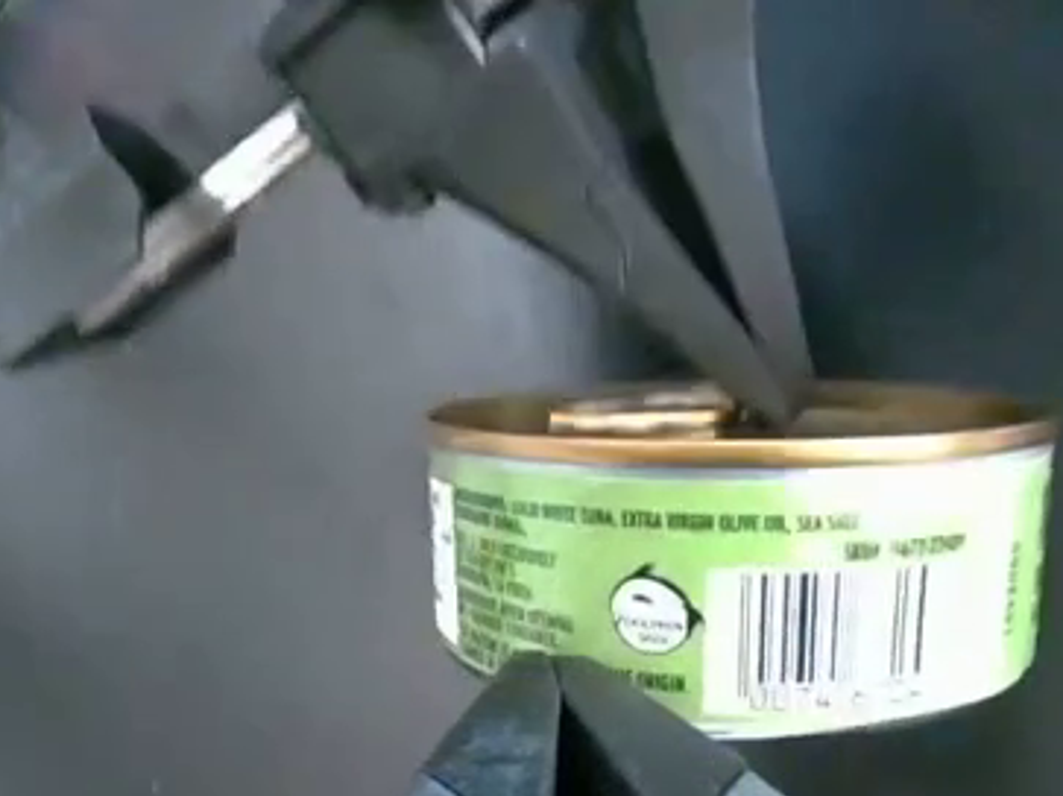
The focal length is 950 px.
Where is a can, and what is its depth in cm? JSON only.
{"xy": [792, 572], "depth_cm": 11.7}
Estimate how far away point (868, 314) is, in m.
0.182
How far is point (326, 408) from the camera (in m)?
0.232
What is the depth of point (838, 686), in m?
0.120
